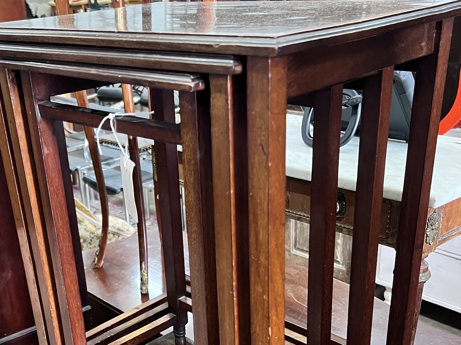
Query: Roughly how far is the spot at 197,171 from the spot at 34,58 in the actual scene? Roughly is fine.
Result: 294 mm
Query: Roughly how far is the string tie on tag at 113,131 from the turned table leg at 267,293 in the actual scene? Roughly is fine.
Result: 299 mm
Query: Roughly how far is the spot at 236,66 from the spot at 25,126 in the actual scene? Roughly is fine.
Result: 403 mm
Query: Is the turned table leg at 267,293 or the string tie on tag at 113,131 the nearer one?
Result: The turned table leg
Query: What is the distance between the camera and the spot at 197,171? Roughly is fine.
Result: 812 mm
